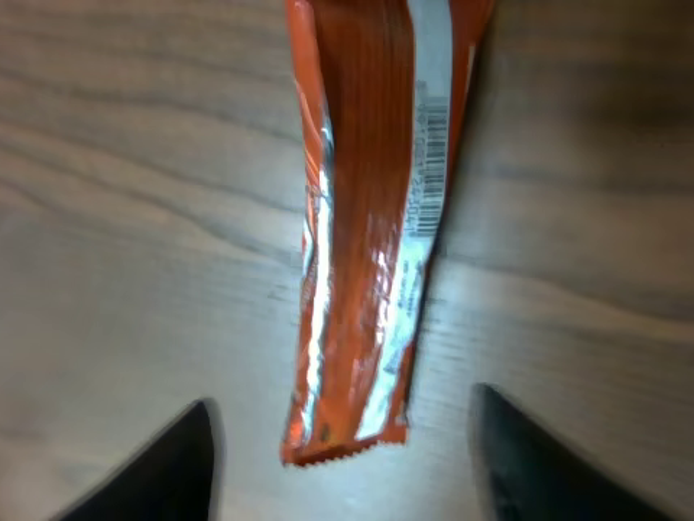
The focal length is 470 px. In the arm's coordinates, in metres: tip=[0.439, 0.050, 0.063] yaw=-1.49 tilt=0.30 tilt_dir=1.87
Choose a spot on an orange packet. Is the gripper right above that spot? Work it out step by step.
Orange packet: pixel (383, 51)
Where the gripper would land: (380, 307)
Offset right in the picture ≈ 0.000 m
Offset up in the picture ≈ 0.068 m
Picture right, in the arm's axes = (cos(yaw), sin(yaw)) = (cos(-1.49), sin(-1.49)) = (0.081, -0.997)
Picture up, in the arm's axes = (-sin(yaw), cos(yaw)) = (0.997, 0.081)
Move = offset right · picture right + offset up · picture up = 0.000 · (0.081, -0.997) + 0.068 · (0.997, 0.081) = (0.068, 0.006) m
Goal = tip + move = (0.439, 0.050) + (0.068, 0.006) = (0.507, 0.056) m
Length of the move = √(0.068² + 0.006²) = 0.068 m
Lined up (within 0.02 m)? 0.068 ≥ 0.02, so no
